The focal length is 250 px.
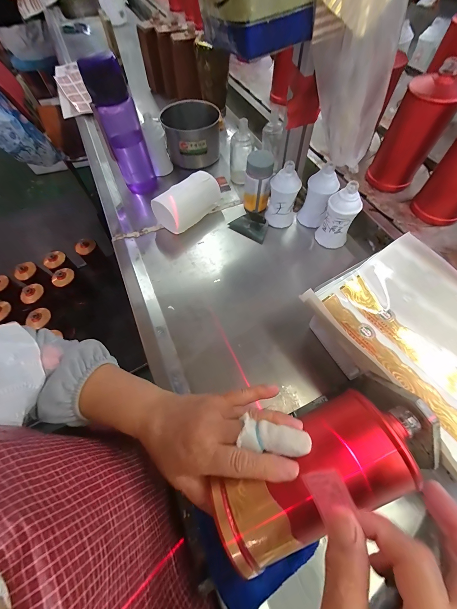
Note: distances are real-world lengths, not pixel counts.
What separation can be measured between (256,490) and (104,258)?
1236 mm

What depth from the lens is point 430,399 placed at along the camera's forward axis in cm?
29.6

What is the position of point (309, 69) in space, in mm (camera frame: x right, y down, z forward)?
(119, -347, 366)

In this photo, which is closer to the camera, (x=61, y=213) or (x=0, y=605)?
(x=0, y=605)

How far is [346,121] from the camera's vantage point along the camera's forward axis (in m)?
0.34

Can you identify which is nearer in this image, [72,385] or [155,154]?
[72,385]

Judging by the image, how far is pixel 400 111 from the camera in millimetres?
437

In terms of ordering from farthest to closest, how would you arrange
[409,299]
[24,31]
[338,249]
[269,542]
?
[24,31], [338,249], [409,299], [269,542]

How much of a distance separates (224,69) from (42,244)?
140.0cm

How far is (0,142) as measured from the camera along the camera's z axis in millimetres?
897

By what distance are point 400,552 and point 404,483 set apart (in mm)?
85

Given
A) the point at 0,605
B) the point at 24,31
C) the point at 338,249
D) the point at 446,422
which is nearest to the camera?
the point at 0,605

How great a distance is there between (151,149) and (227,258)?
0.997 feet

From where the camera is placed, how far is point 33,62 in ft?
4.86

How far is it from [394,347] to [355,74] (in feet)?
1.13

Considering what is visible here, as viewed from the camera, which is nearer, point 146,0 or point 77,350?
point 77,350

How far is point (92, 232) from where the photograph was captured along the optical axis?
1.43 metres

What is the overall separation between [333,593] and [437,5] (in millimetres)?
2361

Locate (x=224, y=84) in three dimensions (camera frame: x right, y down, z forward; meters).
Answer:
(-0.011, -0.612, 0.689)

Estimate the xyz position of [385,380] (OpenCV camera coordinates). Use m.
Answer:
(0.164, 0.080, 0.259)

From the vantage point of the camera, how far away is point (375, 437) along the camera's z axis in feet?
0.70

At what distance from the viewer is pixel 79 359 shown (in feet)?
0.98

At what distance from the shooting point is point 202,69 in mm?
640
